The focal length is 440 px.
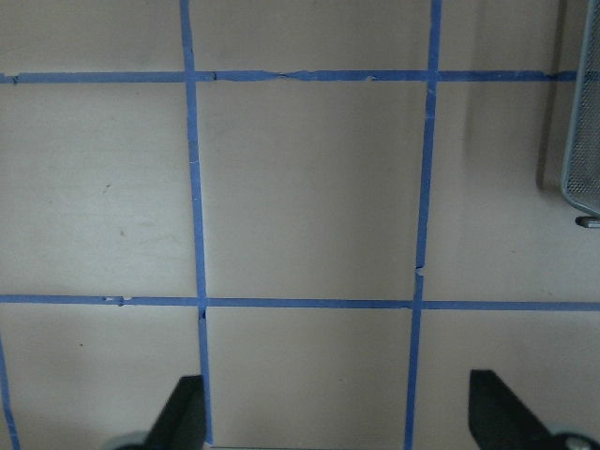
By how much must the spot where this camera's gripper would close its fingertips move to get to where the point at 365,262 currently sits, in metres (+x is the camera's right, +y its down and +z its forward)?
(0.057, -0.018, 0.312)

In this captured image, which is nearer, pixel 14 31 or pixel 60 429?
pixel 14 31

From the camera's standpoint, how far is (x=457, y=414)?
1.678 ft

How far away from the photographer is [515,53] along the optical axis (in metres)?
0.419

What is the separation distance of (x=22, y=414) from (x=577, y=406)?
666 mm

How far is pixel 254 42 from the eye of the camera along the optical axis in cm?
42.4

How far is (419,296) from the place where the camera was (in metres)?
0.479

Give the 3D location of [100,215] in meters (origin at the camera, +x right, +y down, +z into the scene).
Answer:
(-0.217, -0.011, 0.469)

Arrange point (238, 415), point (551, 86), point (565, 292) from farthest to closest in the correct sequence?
point (238, 415) → point (565, 292) → point (551, 86)

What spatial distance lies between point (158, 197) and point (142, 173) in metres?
0.029

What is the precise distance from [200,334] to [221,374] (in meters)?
0.056

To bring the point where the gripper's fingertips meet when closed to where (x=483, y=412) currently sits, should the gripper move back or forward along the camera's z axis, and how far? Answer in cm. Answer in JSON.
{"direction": "back", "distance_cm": 2.6}

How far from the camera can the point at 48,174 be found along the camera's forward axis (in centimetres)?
46.1

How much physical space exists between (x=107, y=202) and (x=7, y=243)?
0.127m

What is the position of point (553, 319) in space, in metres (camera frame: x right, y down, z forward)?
(0.277, 0.104, 0.479)

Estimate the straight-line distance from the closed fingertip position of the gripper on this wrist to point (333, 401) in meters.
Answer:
0.385

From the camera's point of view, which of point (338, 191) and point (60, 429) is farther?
point (60, 429)

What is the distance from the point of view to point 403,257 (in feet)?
1.540

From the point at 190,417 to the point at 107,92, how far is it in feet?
1.314

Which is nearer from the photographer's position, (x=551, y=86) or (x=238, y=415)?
(x=551, y=86)

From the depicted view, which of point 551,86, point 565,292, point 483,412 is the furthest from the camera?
point 565,292

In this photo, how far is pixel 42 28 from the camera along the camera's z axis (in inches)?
16.83

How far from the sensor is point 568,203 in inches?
16.81

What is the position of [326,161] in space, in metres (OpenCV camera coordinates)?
(0.025, -0.065, 0.449)

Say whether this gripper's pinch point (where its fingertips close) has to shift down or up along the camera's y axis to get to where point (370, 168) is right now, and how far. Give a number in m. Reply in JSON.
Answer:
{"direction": "up", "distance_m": 0.116}

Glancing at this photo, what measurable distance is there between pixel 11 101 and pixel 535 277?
0.580 meters

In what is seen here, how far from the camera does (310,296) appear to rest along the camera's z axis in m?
0.483
